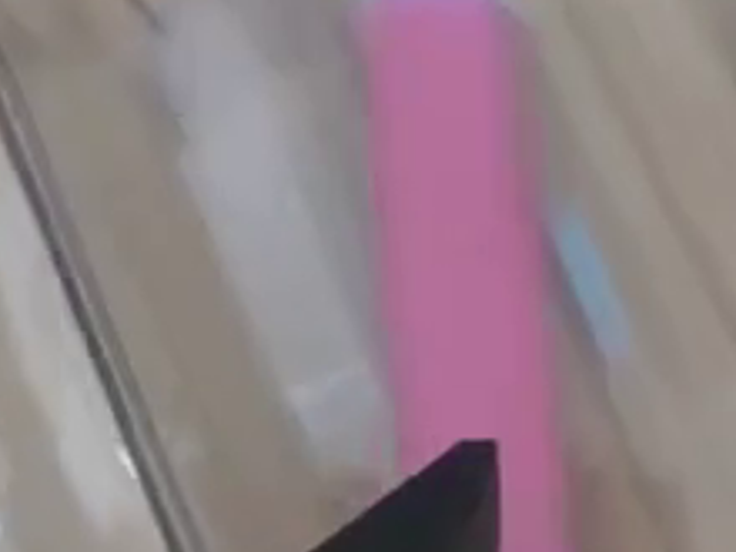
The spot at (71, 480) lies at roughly 29 centimeters from the camera.
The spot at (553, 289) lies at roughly 28 centimeters from the camera.
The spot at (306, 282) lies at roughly 29 centimeters from the camera.
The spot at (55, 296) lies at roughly 30 centimeters from the camera.
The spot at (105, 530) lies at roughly 28 centimeters from the camera.
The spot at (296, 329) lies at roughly 29 centimeters from the camera.
